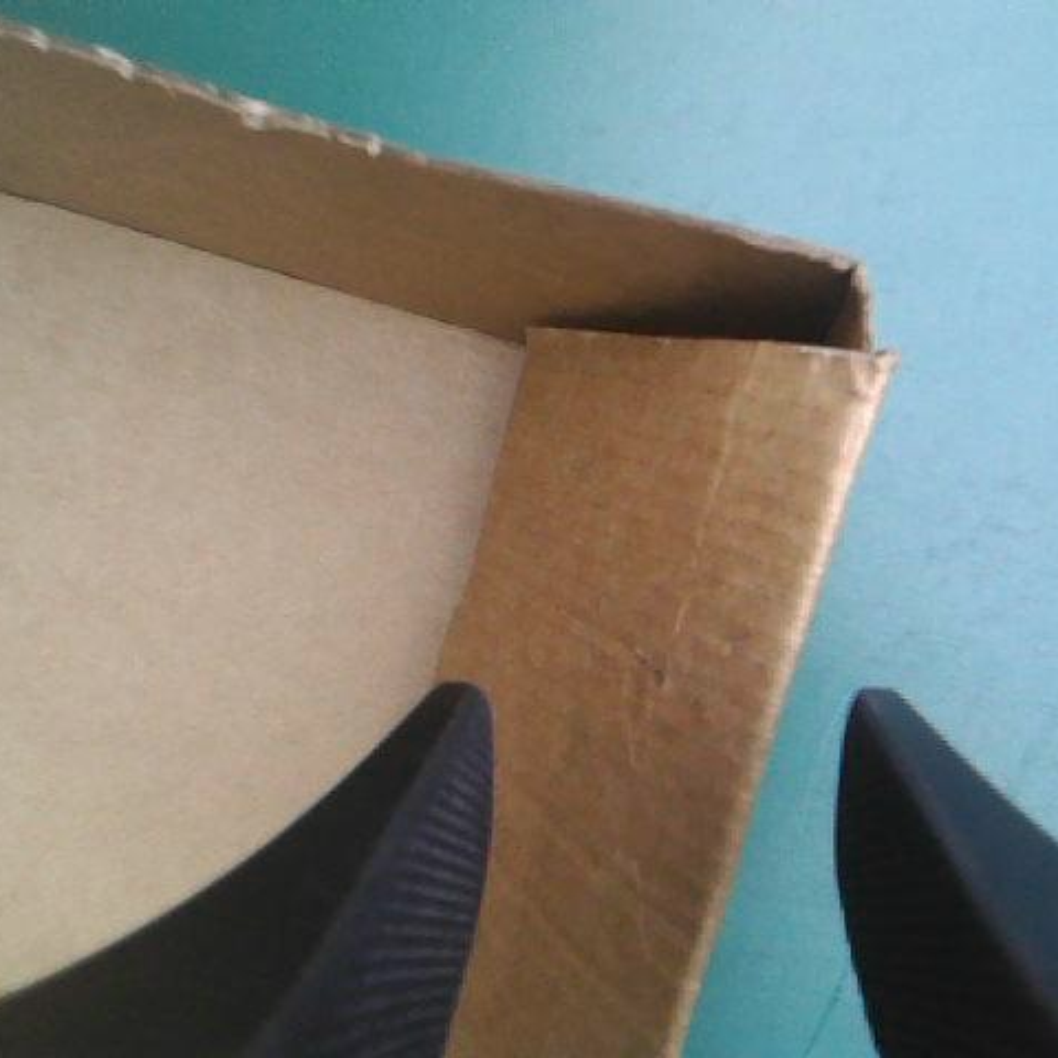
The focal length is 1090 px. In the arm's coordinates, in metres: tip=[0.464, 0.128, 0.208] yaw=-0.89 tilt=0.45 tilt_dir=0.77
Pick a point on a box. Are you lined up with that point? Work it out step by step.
Box: pixel (338, 419)
Going straight down, the gripper lands at: (667, 746)
Error right in the image ~ -0.073 m
Error up in the image ~ 0.053 m
Image right, in the arm's axes = (cos(yaw), sin(yaw)) = (cos(-0.89), sin(-0.89)) = (0.629, -0.777)
Image up, in the arm's axes = (-sin(yaw), cos(yaw)) = (0.777, 0.629)
Move = error right * image right + error up * image up = -0.073 * (0.629, -0.777) + 0.053 * (0.777, 0.629) = (-0.005, 0.090) m
New position = tip + move = (0.464, 0.128) + (-0.005, 0.090) = (0.459, 0.218) m
Distance to move = sqrt((-0.005)**2 + 0.090**2) = 0.090 m
Lined up (within 0.02 m)? 0.090 >= 0.02, so no
